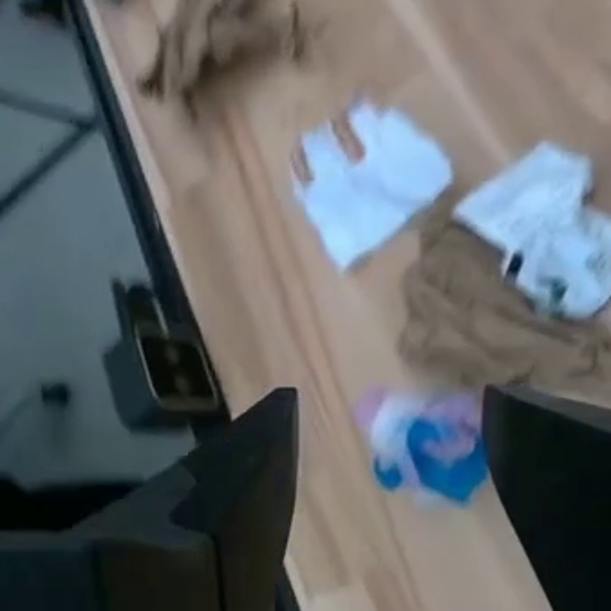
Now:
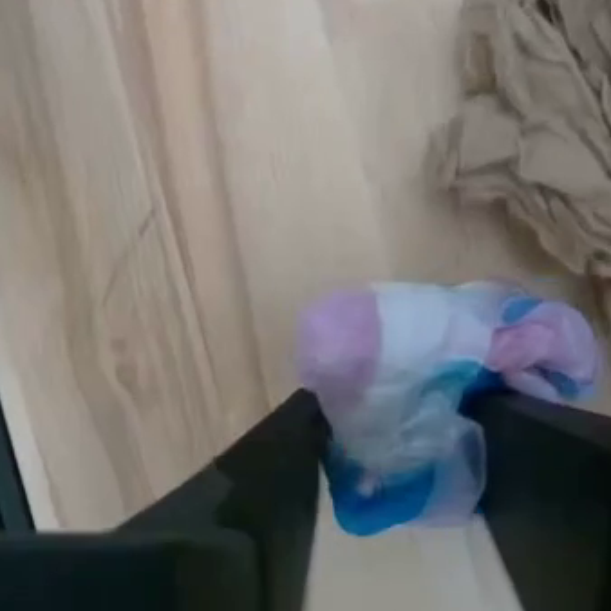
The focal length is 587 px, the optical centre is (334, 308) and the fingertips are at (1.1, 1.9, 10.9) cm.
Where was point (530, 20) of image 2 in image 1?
[424, 286]
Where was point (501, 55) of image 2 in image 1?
[416, 301]
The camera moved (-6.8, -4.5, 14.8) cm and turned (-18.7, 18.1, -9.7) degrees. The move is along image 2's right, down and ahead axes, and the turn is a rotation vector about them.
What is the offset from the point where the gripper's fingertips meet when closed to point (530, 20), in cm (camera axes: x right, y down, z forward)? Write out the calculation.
In image 1: (424, 286)
Lens distortion: small
With the camera's turn undone = (424, 286) rotated by (18.7, -18.1, 9.7) degrees = (256, 84)
Shift in x = 256 - 530 = -274 px
Pixels from centre = 256 - 334 = -78 px
Depth = (focal length × move right - pixels from centre × move ahead) / shift = (587 × (-6.8) - (-78) × 14.8) / (-274) = (-3991.6 - (-1154.4)) / (-274) = -2837.2 / (-274) = 10.4 cm
Right of the camera = (x - centre x) × depth / focal length = (530 - 334) × 10.4 / 587 = 3.5 cm
Down from the camera = (y - centre y) × depth / focal length = (20 - 308) × 10.4 / 587 = -5.1 cm
From the fingertips = (right, down, depth) - fingertips = (3.5, -5.1, 10.4) - (1.1, 1.9, 10.9) = (2.4, -7.0, -0.5) cm
Between the fingers? no
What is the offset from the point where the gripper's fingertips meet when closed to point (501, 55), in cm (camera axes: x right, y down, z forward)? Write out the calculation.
In image 1: (416, 301)
Lens distortion: small
With the camera's turn undone = (416, 301) rotated by (18.7, -18.1, 9.7) degrees = (245, 99)
Shift in x = 245 - 501 = -256 px
Pixels from centre = 245 - 334 = -89 px
Depth = (focal length × move right - pixels from centre × move ahead) / shift = (587 × (-6.8) - (-89) × 14.8) / (-256) = (-3991.6 - (-1317.2)) / (-256) = -2674.4 / (-256) = 10.4 cm
Right of the camera = (x - centre x) × depth / focal length = (501 - 334) × 10.4 / 587 = 3.0 cm
Down from the camera = (y - centre y) × depth / focal length = (55 - 308) × 10.4 / 587 = -4.5 cm
From the fingertips = (right, down, depth) - fingertips = (3.0, -4.5, 10.4) - (1.1, 1.9, 10.9) = (1.9, -6.4, -0.5) cm
Between the fingers? no
